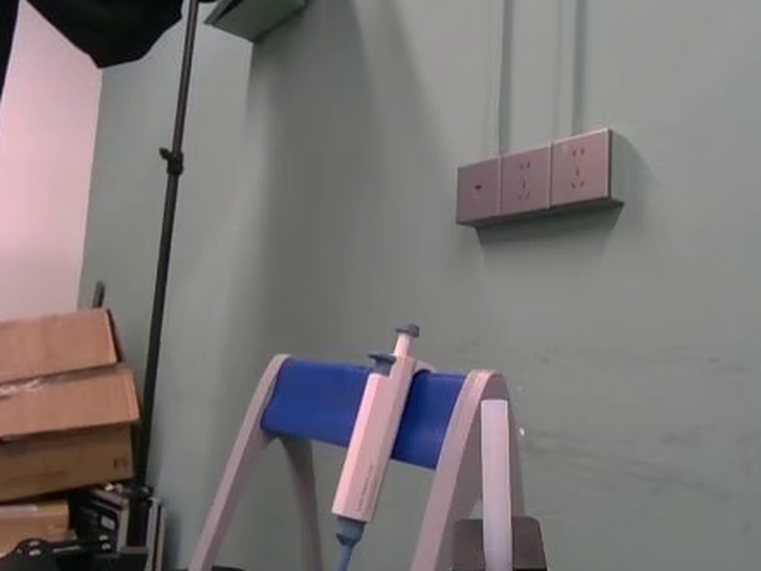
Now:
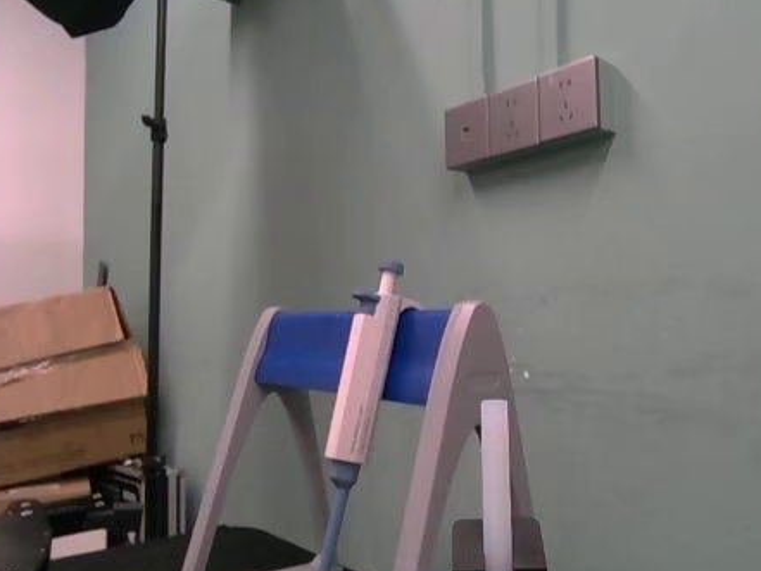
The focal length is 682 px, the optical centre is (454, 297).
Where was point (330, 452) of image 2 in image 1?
[337, 508]
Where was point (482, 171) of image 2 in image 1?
[491, 228]
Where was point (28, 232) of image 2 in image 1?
[28, 247]
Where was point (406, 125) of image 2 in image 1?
[418, 176]
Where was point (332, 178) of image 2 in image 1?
[340, 221]
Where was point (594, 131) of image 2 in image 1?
[604, 200]
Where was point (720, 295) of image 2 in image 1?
[719, 369]
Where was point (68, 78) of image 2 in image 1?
[82, 99]
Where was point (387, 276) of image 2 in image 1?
[403, 338]
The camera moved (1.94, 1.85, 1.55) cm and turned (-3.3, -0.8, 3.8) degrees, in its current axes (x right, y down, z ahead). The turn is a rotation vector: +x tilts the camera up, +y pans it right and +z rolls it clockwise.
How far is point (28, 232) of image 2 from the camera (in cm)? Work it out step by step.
In image 1: (28, 247)
Lens distortion: small
Corrected for the turn = (28, 247) rotated by (3.3, 0.8, -3.8) degrees = (36, 236)
Disparity in x = 36 - 28 = 8 px, too small to triangulate
Estimated depth ≈ 240.2 cm
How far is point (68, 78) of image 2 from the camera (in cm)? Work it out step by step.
In image 1: (82, 99)
Lens distortion: small
Corrected for the turn = (82, 99) rotated by (3.3, 0.8, -3.8) degrees = (74, 83)
Disparity in x = 74 - 68 = 6 px, too small to triangulate
Estimated depth ≈ 250.3 cm
